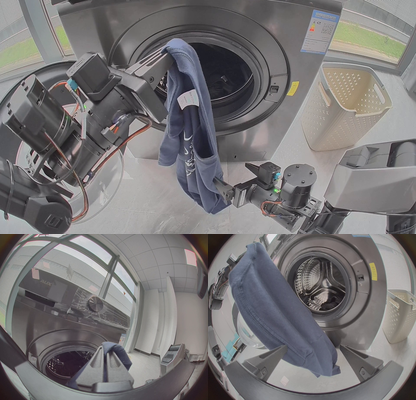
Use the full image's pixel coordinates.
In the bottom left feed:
What distance separates the point at x=147, y=316 from the camera?
Options: 2.0 metres | 4.2 metres
2.0 metres
Which sits further from the lens, the pinched cloth @ x=117, y=350 or the point at x=141, y=286?
Options: the pinched cloth @ x=117, y=350 | the point at x=141, y=286
the point at x=141, y=286
Give an estimate of the distance between the pinched cloth @ x=117, y=350 and the point at x=146, y=347.
Options: 5.1 metres | 2.6 metres
2.6 metres
What is the depth value of the point at x=146, y=347?
Options: 1.7 metres | 3.2 metres | 0.9 metres
1.7 metres
I'm wondering how far the point at x=76, y=350 is from the point at x=145, y=327.
Options: 4.9 metres | 2.5 metres
2.5 metres
I need the actual distance from the point at x=147, y=316 to the point at x=149, y=343, not the on-screen one.
Options: 2.0 metres | 1.1 metres
1.1 metres
